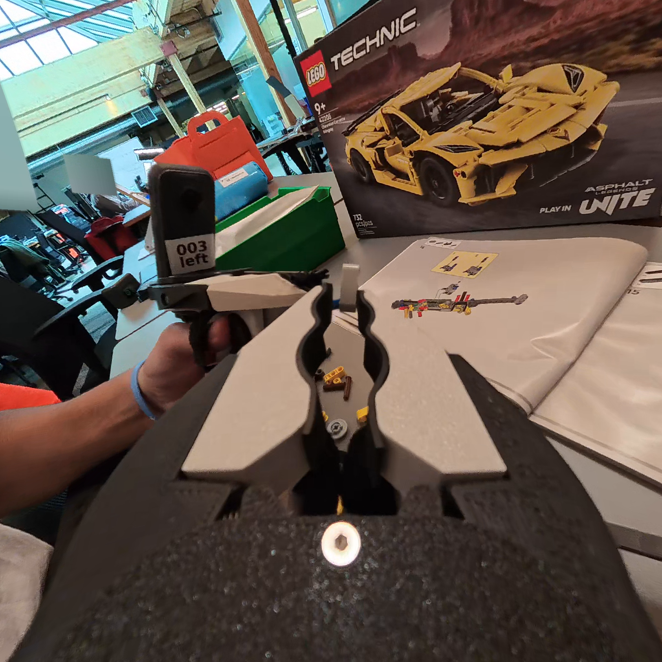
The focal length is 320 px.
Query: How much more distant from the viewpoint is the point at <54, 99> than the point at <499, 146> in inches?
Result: 179.0
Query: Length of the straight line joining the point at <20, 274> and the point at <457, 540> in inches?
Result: 191.7
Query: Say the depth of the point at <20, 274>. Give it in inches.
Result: 140.5
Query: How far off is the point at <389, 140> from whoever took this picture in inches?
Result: 15.8
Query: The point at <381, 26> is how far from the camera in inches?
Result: 12.9
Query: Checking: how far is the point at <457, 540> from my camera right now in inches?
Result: 1.9
